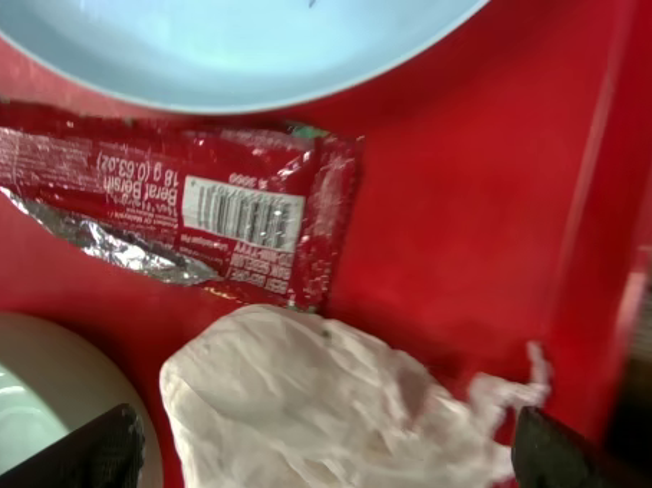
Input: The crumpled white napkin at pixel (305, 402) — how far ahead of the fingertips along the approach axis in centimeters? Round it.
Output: 1
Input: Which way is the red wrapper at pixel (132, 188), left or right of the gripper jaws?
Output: left
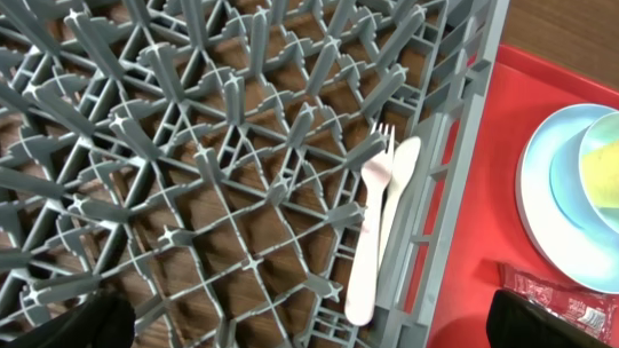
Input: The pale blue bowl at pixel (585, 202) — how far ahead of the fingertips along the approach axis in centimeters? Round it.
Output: 21
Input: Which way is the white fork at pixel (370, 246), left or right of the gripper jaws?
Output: right
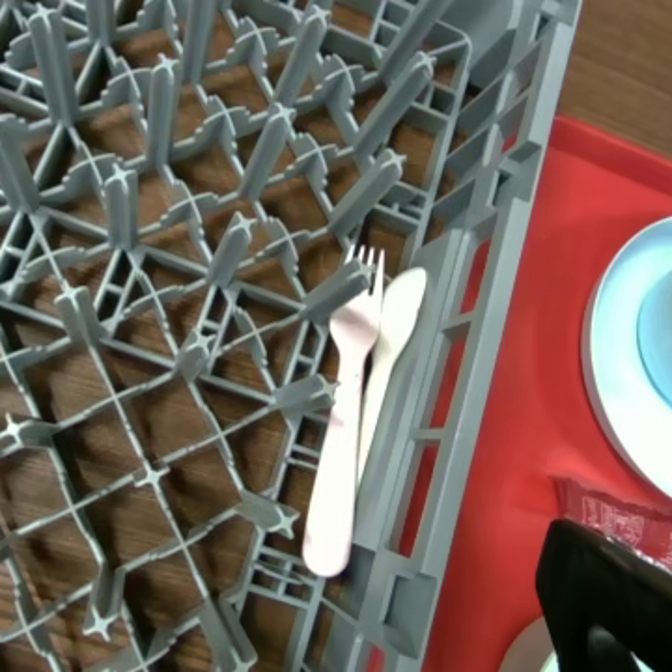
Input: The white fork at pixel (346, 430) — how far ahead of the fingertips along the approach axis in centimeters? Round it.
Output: 17
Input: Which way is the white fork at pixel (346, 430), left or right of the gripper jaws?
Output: right
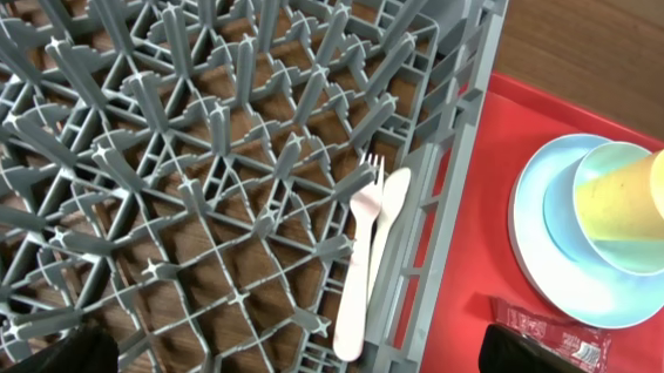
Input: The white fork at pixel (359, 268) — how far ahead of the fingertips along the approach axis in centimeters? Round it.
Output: 17
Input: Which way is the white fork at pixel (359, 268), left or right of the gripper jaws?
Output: right
